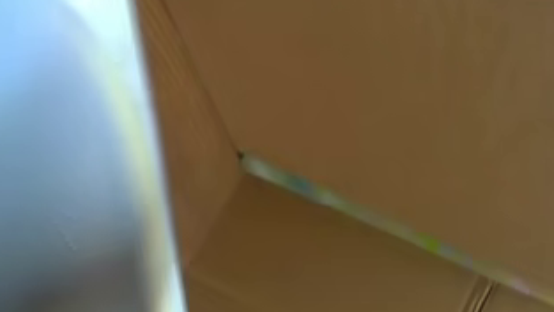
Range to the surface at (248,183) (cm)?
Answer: 106.9 cm.
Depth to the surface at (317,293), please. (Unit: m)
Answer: 0.966 m.
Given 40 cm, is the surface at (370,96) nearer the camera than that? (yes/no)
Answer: No.
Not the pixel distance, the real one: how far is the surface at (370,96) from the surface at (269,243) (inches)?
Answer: 17.2 in.
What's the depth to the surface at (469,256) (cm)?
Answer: 91.4 cm.
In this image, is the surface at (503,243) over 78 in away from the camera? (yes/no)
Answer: No.
